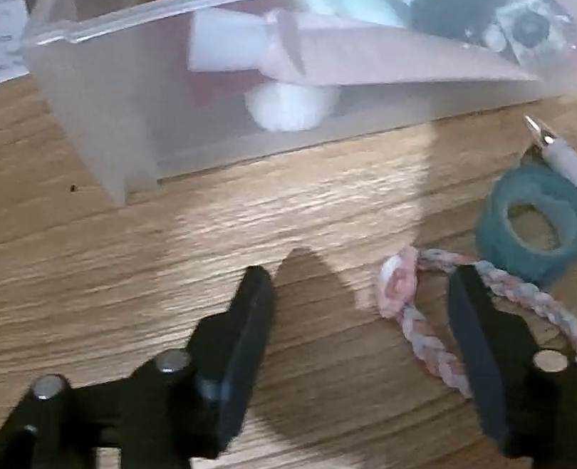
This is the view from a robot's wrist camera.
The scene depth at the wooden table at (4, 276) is 15.0 cm.
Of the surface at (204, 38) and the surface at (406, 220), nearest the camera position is the surface at (204, 38).
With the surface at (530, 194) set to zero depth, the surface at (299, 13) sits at -2.9 cm.
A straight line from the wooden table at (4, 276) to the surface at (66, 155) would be 6.0 cm long.
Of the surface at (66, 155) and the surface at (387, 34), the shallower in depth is the surface at (387, 34).
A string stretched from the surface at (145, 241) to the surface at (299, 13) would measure 9.4 cm.
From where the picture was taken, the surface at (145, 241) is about 15.3 cm away.
